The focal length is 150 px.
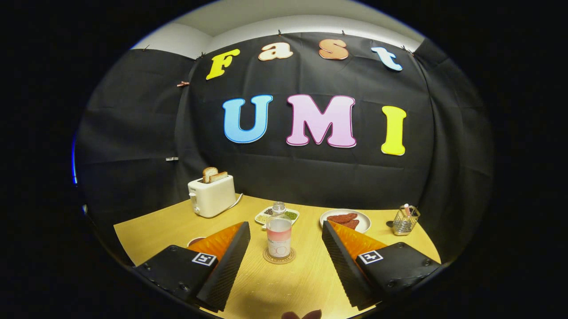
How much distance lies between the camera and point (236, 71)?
734 mm

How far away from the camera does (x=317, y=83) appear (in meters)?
0.63

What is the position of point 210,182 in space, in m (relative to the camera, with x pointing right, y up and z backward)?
(-0.327, -0.084, -0.541)

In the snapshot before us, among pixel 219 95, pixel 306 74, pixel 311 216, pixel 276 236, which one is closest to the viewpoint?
pixel 276 236

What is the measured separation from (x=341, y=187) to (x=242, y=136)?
2.009ft

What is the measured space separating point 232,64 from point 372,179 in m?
1.22

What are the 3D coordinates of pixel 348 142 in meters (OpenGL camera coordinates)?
(0.282, 0.120, -0.636)

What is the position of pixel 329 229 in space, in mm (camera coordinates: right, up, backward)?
(38, -68, -117)

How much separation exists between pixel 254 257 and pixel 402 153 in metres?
0.79

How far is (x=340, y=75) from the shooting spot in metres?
0.59

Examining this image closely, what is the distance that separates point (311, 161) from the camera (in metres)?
0.69

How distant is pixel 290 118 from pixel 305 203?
1.666 ft

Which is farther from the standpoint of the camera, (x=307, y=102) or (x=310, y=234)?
(x=307, y=102)

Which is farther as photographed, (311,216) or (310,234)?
(311,216)

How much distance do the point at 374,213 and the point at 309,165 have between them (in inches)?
16.49

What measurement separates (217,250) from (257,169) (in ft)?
2.32

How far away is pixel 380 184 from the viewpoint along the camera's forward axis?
62.1 cm

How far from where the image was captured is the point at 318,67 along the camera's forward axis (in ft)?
2.00

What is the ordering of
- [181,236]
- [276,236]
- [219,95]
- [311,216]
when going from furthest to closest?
[219,95] > [311,216] > [181,236] > [276,236]

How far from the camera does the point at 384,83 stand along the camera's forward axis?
53.0cm

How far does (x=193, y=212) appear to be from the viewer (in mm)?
534

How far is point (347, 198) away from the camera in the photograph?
2.212 ft

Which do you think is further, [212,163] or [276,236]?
[212,163]
